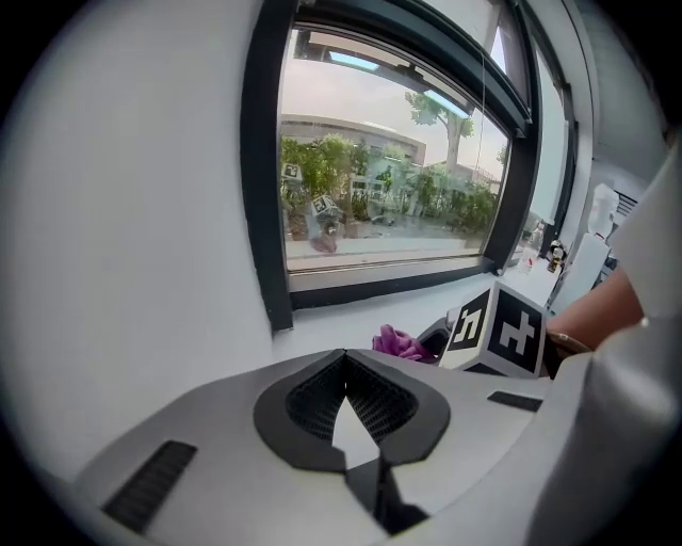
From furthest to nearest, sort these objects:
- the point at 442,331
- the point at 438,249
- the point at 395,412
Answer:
the point at 438,249 > the point at 442,331 > the point at 395,412

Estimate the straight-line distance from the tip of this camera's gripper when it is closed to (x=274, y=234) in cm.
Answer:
17.6

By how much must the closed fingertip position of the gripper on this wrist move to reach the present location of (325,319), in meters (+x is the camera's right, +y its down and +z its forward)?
(-0.043, 0.049, 0.228)

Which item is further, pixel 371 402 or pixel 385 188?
pixel 385 188

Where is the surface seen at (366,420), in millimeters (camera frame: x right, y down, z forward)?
(16, 96, 81)

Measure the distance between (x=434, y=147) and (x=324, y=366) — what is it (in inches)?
22.31

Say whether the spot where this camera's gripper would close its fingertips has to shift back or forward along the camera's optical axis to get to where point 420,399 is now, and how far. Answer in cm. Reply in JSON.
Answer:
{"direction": "back", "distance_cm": 5.9}

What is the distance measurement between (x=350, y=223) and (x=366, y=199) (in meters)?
0.074

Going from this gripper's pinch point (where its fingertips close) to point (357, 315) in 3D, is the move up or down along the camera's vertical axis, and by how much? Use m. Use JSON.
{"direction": "down", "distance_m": 0.045}

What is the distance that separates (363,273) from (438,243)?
1.124ft

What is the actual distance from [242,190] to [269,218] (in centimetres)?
4.8

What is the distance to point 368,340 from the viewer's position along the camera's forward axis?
11.87 inches

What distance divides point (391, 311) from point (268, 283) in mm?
284

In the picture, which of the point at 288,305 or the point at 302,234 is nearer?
the point at 288,305

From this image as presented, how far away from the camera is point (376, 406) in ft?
0.240

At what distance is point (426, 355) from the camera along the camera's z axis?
0.718 feet

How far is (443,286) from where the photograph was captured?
48.4 centimetres

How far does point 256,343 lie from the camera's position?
0.184 meters

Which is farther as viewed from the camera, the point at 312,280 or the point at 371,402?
the point at 312,280

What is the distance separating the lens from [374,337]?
269 millimetres

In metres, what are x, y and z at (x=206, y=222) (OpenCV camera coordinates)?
(-0.098, -0.036, 0.094)

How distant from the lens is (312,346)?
0.280 meters

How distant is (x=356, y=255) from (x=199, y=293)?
1.313 ft

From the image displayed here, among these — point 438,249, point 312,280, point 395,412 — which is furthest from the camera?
point 438,249

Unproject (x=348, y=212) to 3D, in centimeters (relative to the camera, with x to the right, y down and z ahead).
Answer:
(1.8, -15.1, 39.4)

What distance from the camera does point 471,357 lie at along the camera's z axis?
0.087 meters

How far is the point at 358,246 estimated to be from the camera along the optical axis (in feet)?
1.463
